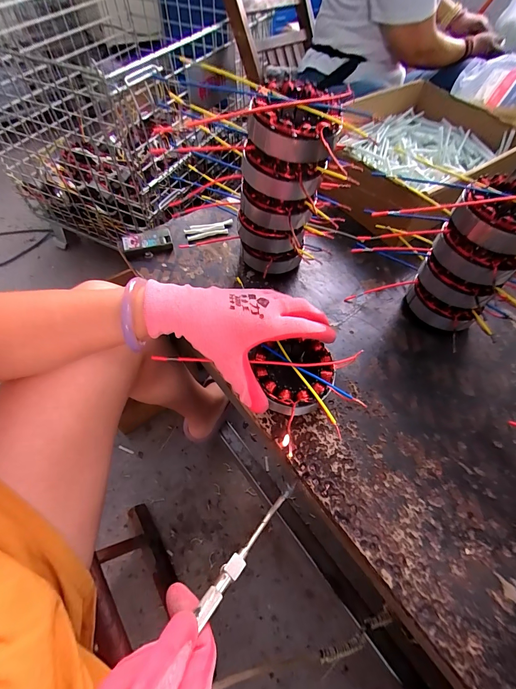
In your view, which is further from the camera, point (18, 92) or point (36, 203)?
point (36, 203)

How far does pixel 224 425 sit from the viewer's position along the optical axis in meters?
0.735

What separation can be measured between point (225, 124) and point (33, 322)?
1.006 metres

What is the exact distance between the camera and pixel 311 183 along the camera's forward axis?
320 mm

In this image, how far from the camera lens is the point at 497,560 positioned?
0.899 feet

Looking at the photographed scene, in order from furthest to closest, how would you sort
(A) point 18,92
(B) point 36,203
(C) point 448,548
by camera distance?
(B) point 36,203 → (A) point 18,92 → (C) point 448,548

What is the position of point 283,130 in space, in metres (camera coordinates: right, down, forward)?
(0.022, -0.186, 0.275)

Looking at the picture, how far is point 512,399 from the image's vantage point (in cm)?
35.9

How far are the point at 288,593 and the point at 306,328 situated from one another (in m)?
0.687

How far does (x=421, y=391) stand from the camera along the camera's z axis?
356 mm

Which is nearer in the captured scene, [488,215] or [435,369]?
[488,215]

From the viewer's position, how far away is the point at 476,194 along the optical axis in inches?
11.84

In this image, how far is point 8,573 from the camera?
10.72 inches

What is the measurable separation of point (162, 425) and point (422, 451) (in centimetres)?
73.4

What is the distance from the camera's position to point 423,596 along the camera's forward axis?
25.8 cm

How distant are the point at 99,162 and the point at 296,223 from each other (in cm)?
111.8

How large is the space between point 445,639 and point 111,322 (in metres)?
0.370

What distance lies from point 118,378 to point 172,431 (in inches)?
22.31

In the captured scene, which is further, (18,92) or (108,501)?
(18,92)

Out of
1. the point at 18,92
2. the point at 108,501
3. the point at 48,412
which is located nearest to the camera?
the point at 48,412

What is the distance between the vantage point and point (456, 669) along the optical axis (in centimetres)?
23.5

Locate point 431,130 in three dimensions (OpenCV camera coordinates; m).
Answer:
(0.315, -0.389, 0.575)

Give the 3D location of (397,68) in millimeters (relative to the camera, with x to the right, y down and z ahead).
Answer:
(370, -735, 842)
